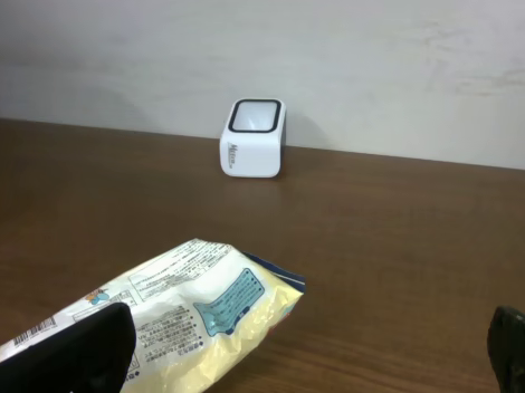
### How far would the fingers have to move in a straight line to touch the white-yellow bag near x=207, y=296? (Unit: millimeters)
about 223 mm

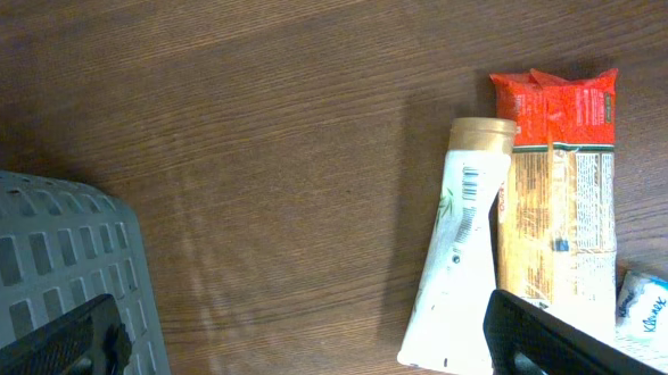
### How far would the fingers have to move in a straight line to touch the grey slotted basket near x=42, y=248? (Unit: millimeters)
about 202 mm

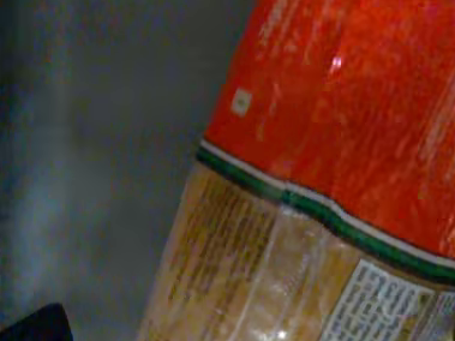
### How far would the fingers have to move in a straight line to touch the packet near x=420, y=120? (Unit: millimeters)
about 62 mm

